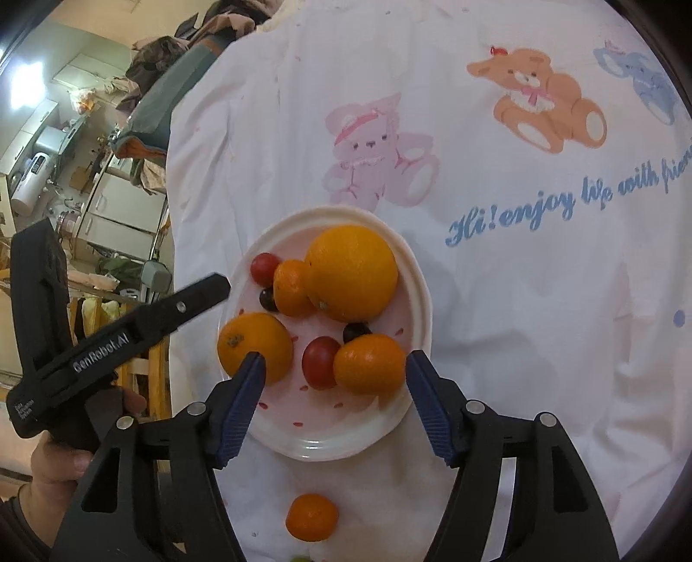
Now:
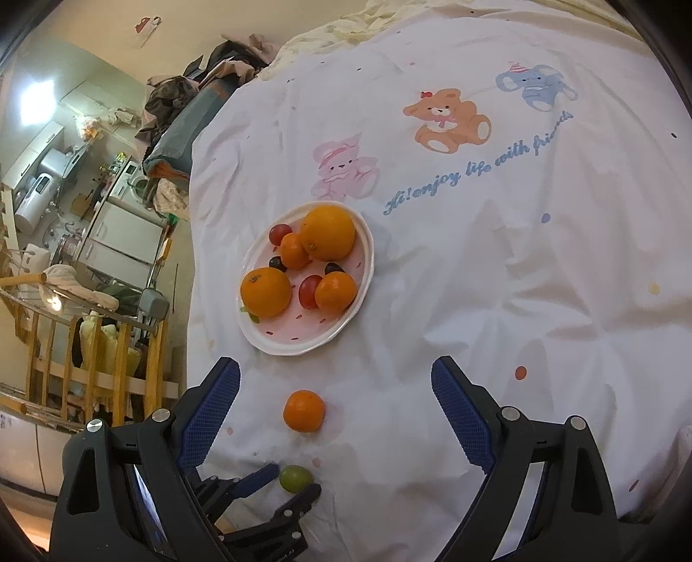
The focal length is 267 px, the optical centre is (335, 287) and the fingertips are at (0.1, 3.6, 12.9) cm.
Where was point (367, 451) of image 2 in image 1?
out of view
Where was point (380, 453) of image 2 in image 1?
out of view
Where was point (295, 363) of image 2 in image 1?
[301, 467]
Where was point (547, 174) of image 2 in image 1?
[681, 233]
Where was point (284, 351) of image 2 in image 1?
[284, 447]
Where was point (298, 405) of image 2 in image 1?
[306, 523]
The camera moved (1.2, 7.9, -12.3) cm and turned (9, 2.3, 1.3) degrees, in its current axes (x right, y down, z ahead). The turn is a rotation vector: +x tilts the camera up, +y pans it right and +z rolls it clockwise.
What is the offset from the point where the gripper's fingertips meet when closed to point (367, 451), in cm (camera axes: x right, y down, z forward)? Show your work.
In image 1: out of view, so can't triangulate
Estimated depth ~ 19.2 cm
Right of the camera ~ 2.7 cm
Down from the camera ~ 13.8 cm
Offset = (right, down, depth) - fingertips = (2.7, 13.8, 19.2) - (0.1, 3.6, 12.9) = (2.6, 10.2, 6.3) cm
If I closed now, would that point be between the fingertips? no
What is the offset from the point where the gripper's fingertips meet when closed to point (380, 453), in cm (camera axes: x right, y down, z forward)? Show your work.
In image 1: out of view, so can't triangulate
Estimated depth ~ 18.5 cm
Right of the camera ~ 3.7 cm
Down from the camera ~ 13.5 cm
Offset = (right, down, depth) - fingertips = (3.7, 13.5, 18.5) - (0.1, 3.6, 12.9) = (3.6, 9.9, 5.6) cm
If I closed now, would that point be between the fingertips? no
